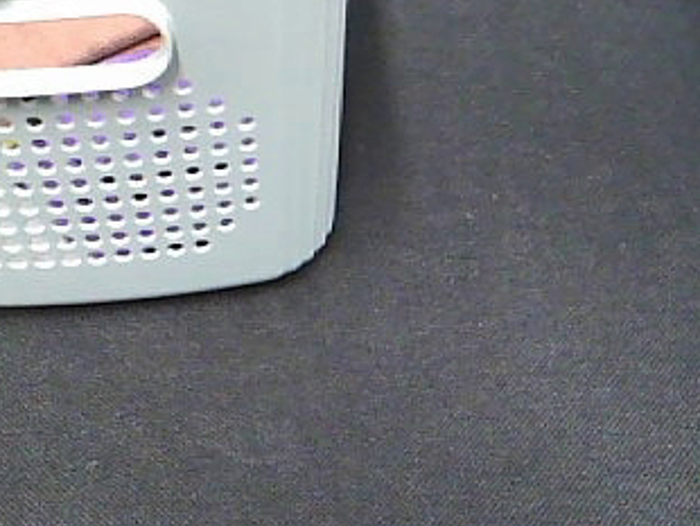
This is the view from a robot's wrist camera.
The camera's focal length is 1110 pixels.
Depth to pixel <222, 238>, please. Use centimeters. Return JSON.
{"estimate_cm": 41.5}
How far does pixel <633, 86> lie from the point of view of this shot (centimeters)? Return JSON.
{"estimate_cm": 52.8}
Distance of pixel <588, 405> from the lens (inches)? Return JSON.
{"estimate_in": 16.2}
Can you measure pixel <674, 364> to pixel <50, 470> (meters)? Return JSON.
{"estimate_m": 0.232}
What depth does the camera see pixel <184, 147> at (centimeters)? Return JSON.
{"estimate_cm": 37.4}
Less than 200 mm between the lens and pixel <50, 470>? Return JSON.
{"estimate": false}
